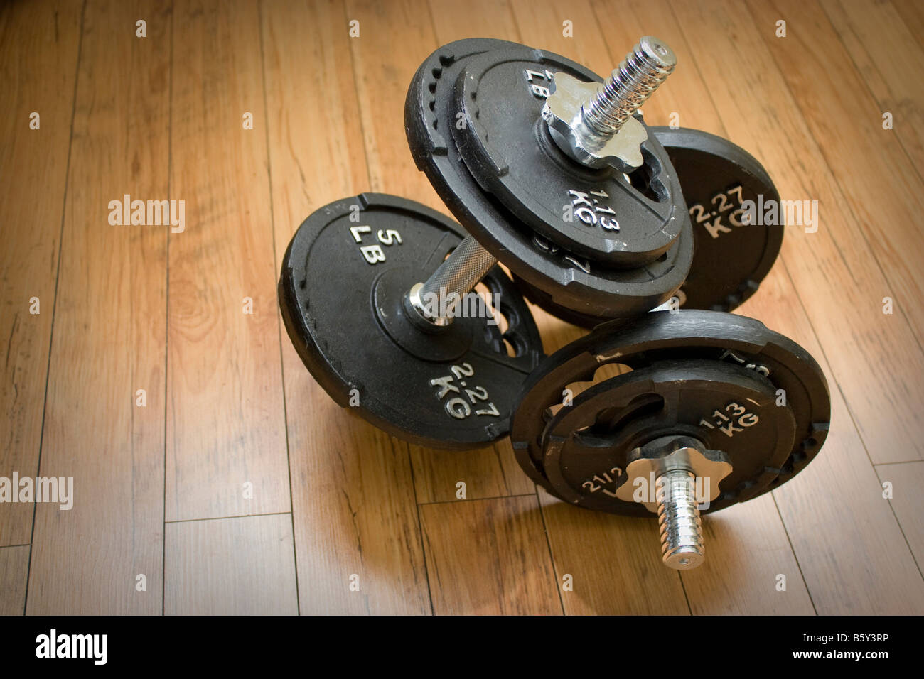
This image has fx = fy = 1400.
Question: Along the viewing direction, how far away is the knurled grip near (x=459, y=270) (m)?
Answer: 0.932 meters

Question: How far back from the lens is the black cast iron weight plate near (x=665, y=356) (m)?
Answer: 0.852 meters

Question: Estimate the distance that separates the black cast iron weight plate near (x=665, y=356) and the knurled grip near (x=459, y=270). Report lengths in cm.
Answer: 16.0 centimeters

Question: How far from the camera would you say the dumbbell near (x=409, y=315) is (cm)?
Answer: 97.1 centimeters

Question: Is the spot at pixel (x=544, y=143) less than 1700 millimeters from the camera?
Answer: yes

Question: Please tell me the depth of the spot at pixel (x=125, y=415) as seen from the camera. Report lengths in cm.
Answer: 97.1 centimeters

